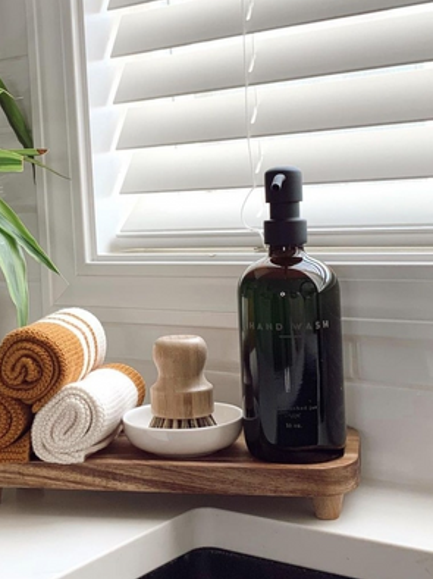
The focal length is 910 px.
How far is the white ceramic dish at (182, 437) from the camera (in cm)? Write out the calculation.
Opposite edges: (123, 432), (242, 428)
Physical size across the view ~ 12.2 cm
Size in pixels = sqrt((242 - 123)**2 + (432 - 428)**2) = 119 px
Distance from the camera = focal length * physical size / size in pixels = 910 * 12.2 / 119 = 93.3 cm
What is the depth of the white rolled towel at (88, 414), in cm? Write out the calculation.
Opposite edges: (38, 459), (134, 369)
Physical size across the view ~ 13.7 cm
Size in pixels = sqrt((134 - 38)**2 + (459 - 369)**2) = 132 px
Distance from the camera = focal length * physical size / size in pixels = 910 * 13.7 / 132 = 94.4 cm
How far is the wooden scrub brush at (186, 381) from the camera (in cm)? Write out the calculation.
Opposite edges: (182, 334), (182, 428)
Physical size across the view ~ 9.8 cm
Size in pixels = 428 - 334 = 94 px
Distance from the camera = focal length * physical size / size in pixels = 910 * 9.8 / 94 = 94.9 cm
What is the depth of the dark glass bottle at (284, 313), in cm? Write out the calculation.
Opposite edges: (282, 167), (296, 462)
Physical size across the view ~ 29.4 cm
Size in pixels = sqrt((296 - 282)**2 + (462 - 167)**2) = 295 px
Distance from the camera = focal length * physical size / size in pixels = 910 * 29.4 / 295 = 90.7 cm
